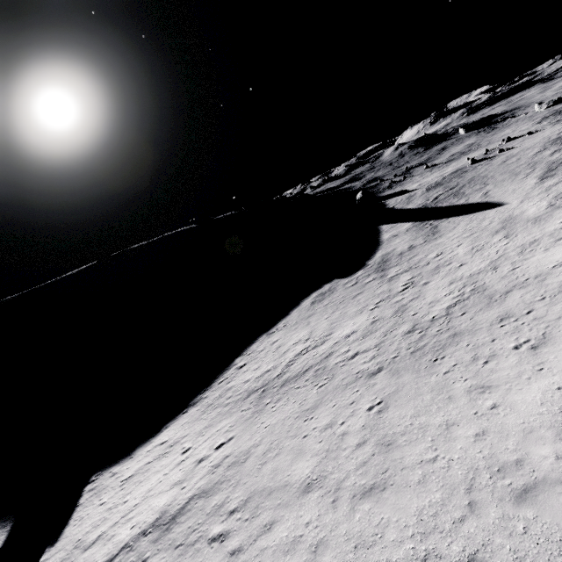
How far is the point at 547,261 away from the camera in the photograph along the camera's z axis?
54.8 feet

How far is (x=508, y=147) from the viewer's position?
50531mm

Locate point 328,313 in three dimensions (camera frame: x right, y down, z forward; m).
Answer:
(4.51, 3.10, 26.48)

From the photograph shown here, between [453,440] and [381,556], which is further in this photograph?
[453,440]

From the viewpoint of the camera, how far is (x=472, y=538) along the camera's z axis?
6844 mm

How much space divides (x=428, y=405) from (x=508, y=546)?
16.4 ft

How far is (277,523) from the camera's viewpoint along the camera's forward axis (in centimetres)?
992

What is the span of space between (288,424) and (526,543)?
1007 cm

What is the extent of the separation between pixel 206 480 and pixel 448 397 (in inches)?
485

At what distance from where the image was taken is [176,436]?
69.5 ft

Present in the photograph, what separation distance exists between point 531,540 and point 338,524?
4.89 metres

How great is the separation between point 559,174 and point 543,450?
3308 centimetres

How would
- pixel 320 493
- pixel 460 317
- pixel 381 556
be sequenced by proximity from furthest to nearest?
pixel 460 317
pixel 320 493
pixel 381 556

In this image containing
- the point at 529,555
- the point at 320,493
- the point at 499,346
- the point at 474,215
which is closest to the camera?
the point at 529,555

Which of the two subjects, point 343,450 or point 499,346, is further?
point 499,346

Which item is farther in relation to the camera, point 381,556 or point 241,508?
point 241,508

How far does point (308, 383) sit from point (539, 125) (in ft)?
272

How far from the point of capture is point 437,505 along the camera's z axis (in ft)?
25.8

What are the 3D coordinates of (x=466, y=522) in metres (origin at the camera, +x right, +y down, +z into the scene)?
(4.76, 6.18, 7.20)

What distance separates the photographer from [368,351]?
56.6ft

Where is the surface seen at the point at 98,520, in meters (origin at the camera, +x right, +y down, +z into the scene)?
(-10.74, 14.10, 16.56)

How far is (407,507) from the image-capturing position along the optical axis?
8203 mm

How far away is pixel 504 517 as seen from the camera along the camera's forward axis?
691 centimetres
